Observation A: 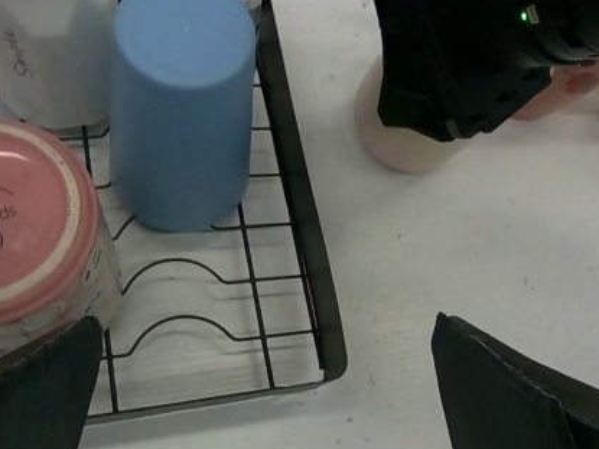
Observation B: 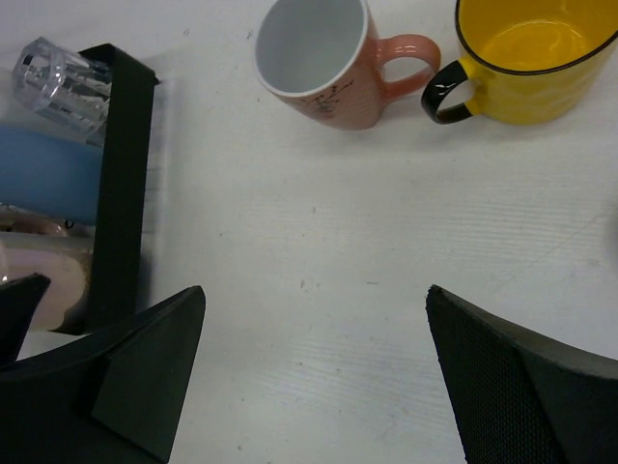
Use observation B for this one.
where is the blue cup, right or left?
Left
